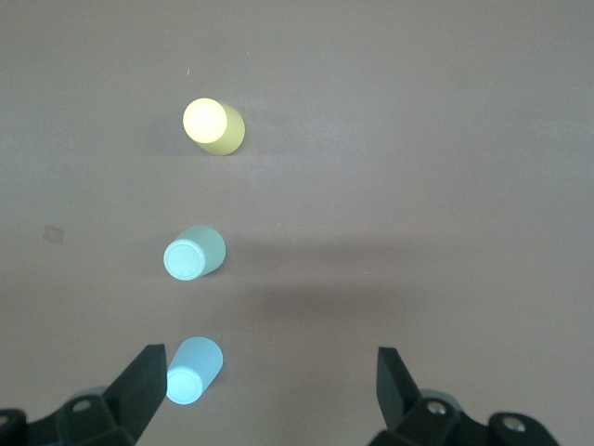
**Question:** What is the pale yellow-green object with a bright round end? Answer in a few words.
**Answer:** An upside-down cup

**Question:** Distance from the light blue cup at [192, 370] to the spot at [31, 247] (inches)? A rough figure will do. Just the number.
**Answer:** 13

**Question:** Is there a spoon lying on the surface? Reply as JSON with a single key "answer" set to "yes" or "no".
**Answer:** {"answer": "no"}

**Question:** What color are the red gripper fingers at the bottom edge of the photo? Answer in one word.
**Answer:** Black

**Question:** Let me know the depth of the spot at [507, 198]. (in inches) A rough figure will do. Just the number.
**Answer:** 21

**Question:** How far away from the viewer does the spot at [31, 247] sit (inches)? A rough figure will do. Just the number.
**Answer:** 22

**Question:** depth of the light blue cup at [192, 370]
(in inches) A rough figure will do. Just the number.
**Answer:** 19

